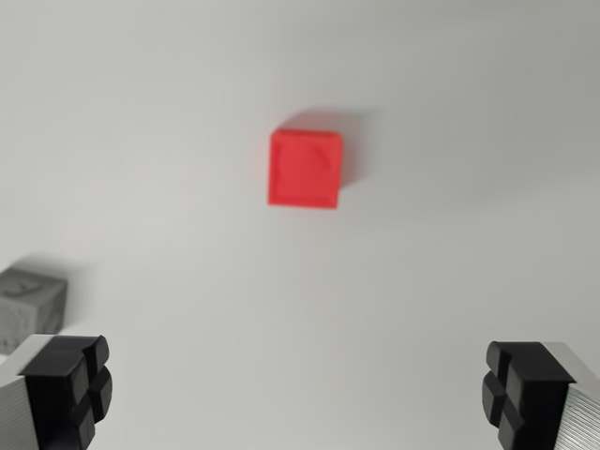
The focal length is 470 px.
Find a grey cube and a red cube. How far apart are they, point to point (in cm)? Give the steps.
Grey cube: at (32, 297), depth ≈ 39.9 cm
Red cube: at (305, 175), depth ≈ 35.9 cm
Gap across the image ≈ 24.8 cm
Depth gap = 39.9 − 35.9 = 4.0 cm
Straight-line distance = √(gap across the image² + depth gap²) = √(24.8² + 4.0²) = 25.1 cm
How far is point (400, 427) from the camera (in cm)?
48.2
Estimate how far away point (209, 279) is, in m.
0.437
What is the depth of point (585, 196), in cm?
41.4
